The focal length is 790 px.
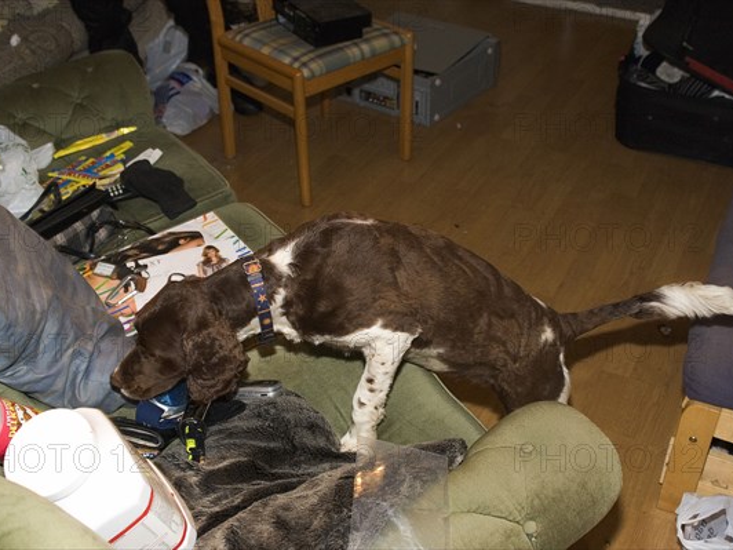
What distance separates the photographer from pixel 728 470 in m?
2.11

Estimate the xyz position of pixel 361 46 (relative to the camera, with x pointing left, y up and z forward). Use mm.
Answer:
(20, 948, 3264)

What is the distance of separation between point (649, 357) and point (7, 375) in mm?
2025

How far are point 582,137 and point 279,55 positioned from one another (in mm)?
1612

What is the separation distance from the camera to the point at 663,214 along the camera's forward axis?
3.40 meters

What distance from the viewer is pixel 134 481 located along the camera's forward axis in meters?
1.29

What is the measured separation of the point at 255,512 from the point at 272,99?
222 cm

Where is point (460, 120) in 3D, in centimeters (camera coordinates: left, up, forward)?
(-49, 80, 407)

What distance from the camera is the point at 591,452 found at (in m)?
1.47

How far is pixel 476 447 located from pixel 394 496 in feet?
0.65

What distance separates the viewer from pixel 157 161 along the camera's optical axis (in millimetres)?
2676

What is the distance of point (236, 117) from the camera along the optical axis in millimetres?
4100

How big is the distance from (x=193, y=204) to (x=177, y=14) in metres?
2.10

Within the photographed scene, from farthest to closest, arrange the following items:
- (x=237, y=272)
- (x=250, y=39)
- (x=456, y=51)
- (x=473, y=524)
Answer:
(x=456, y=51) → (x=250, y=39) → (x=237, y=272) → (x=473, y=524)

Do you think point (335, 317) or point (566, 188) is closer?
point (335, 317)

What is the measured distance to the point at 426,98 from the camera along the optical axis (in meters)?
3.90

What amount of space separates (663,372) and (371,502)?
1.58m

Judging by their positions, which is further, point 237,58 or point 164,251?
point 237,58

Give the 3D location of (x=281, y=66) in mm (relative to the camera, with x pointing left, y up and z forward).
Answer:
(340, 835, 3165)

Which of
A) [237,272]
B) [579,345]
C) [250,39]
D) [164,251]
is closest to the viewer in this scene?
[237,272]

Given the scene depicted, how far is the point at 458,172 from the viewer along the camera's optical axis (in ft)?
12.1

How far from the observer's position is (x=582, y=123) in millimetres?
4014

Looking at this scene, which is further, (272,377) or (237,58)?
(237,58)
